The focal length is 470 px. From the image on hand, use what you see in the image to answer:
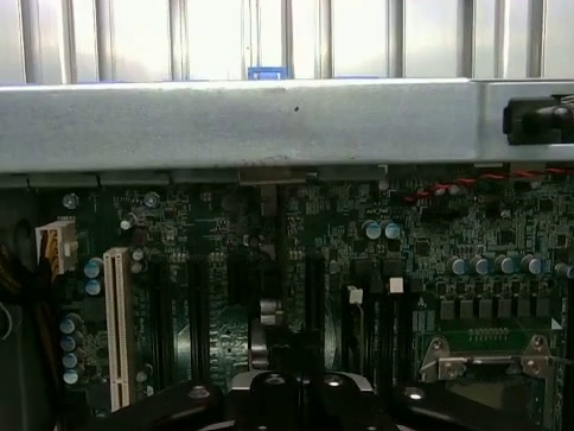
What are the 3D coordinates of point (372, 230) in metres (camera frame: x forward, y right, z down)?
(0.246, 0.045, 0.008)

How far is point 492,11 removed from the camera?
0.853 feet

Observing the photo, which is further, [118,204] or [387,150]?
[118,204]

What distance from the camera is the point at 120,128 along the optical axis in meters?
0.089

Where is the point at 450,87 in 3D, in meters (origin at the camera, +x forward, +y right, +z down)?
(0.093, 0.032, -0.025)

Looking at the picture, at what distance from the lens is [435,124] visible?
0.093 meters

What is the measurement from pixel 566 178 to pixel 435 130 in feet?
0.653

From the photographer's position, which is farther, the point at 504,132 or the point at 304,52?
the point at 304,52

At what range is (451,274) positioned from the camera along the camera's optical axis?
254 millimetres

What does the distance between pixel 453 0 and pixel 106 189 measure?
214 mm

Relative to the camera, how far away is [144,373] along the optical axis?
0.245m

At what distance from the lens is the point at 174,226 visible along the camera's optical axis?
0.241 metres

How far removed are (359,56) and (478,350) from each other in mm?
174

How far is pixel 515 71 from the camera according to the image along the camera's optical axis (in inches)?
10.39

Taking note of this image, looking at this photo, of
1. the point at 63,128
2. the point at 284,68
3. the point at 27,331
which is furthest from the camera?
the point at 284,68

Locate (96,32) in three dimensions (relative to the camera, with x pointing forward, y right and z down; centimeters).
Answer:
(24.4, -10.3, -9.9)

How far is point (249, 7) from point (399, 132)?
0.191 m

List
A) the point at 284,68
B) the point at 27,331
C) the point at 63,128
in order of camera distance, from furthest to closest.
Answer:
the point at 284,68
the point at 27,331
the point at 63,128

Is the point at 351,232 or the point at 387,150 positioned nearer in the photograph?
the point at 387,150

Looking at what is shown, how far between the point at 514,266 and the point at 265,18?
189 mm

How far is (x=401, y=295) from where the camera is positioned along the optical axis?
24.3 cm

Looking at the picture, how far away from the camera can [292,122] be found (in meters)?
0.091

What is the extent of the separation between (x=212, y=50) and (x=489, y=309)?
203mm
